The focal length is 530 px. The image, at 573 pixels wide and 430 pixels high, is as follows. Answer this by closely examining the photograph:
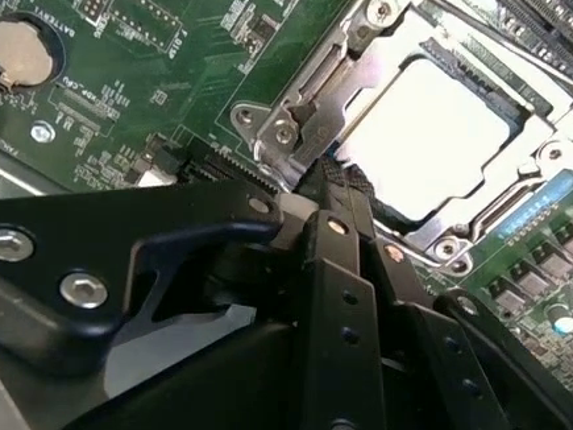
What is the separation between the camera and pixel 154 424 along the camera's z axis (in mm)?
62

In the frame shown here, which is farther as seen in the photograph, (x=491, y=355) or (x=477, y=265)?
(x=477, y=265)

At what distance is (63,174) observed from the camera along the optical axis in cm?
18.6

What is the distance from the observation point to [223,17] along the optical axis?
152mm

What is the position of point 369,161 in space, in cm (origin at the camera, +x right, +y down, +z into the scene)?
(2.6, -1.7, 16.3)

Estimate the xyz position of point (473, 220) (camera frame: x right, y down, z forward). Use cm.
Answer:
(6.3, 0.2, 17.5)

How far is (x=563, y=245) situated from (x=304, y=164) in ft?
0.302

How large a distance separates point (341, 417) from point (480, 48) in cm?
12.0

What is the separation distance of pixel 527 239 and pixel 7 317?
0.167 meters

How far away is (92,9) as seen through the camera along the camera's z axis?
0.506 ft

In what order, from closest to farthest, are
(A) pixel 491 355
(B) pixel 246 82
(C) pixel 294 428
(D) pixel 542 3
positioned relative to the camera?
(C) pixel 294 428 < (A) pixel 491 355 < (D) pixel 542 3 < (B) pixel 246 82

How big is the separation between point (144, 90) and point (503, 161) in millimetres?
114

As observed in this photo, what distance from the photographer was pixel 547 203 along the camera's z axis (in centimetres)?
17.3

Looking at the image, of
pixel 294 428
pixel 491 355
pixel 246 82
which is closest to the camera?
pixel 294 428

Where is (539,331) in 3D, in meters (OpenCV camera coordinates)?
(0.100, 0.046, 0.203)

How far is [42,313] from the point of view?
65 mm

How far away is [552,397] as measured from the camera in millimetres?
94

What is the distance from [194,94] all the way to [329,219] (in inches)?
2.80

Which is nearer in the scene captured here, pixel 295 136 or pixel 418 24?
pixel 418 24

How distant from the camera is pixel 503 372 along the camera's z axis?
10.1 centimetres

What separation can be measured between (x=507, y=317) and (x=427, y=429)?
0.139 metres

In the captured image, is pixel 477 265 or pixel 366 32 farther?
pixel 477 265

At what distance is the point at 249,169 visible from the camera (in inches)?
6.99
